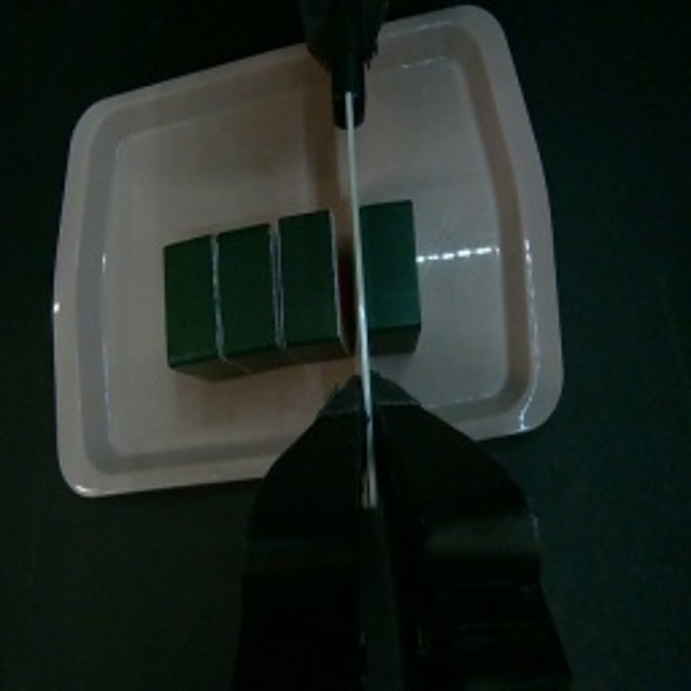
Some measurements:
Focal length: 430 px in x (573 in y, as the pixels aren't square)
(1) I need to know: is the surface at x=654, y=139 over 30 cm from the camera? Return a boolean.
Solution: False
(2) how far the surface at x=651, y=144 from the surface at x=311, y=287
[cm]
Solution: About 16.4 cm
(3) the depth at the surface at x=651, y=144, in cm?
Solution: About 19.1 cm
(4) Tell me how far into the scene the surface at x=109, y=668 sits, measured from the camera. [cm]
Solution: About 17.8 cm
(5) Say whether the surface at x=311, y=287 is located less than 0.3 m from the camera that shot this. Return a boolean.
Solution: True
